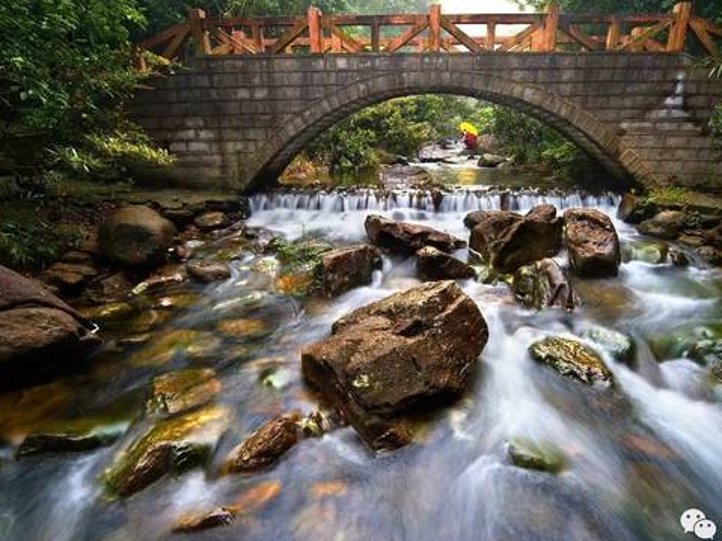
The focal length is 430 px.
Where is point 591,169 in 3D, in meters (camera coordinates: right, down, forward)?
(6.96, -3.04, 12.52)

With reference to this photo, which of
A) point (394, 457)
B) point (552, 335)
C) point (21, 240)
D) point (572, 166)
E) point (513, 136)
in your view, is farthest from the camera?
point (513, 136)

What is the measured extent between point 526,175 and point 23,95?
531 inches

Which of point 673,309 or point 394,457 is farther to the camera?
point 673,309

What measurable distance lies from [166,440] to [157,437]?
137mm

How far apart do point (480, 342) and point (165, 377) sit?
3.36m

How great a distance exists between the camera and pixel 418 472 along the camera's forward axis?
11.6 feet

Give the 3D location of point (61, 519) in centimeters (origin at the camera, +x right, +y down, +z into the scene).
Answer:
(-222, 185, 337)

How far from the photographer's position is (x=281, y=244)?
28.1 feet

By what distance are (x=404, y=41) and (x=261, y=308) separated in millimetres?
6720

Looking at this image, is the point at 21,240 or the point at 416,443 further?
the point at 21,240

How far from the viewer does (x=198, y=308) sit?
21.0 ft

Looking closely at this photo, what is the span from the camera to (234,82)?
10060 mm

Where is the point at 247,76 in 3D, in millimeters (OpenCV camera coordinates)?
(-2550, -4436, 9999)

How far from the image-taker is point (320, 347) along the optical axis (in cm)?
436

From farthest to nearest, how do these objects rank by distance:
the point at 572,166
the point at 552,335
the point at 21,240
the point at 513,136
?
1. the point at 513,136
2. the point at 572,166
3. the point at 21,240
4. the point at 552,335

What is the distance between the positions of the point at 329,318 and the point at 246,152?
20.5 feet

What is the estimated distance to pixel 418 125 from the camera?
18977mm

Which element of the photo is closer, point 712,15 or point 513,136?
point 712,15

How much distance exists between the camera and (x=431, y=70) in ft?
31.3

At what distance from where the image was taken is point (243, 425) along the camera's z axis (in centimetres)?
406

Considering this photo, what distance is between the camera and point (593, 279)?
21.9 ft

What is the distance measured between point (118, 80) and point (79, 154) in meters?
1.48
